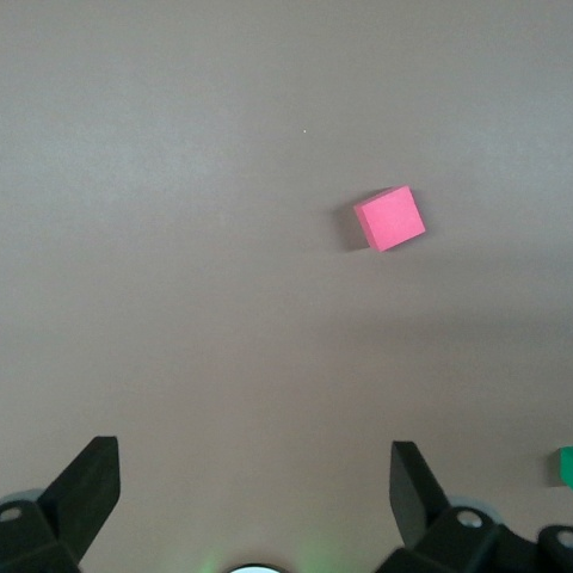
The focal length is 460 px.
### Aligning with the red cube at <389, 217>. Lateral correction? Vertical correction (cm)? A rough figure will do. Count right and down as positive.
(13, -12)

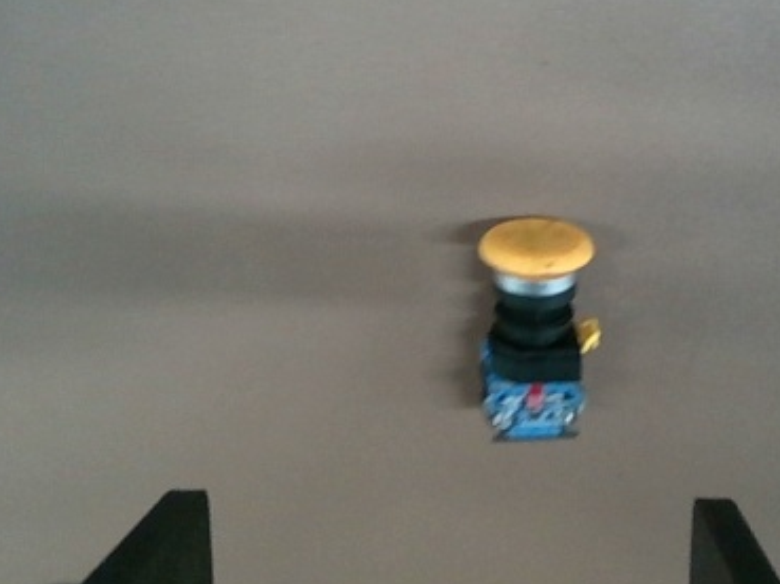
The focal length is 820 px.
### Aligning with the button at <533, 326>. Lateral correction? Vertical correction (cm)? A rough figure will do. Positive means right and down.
(2, -2)

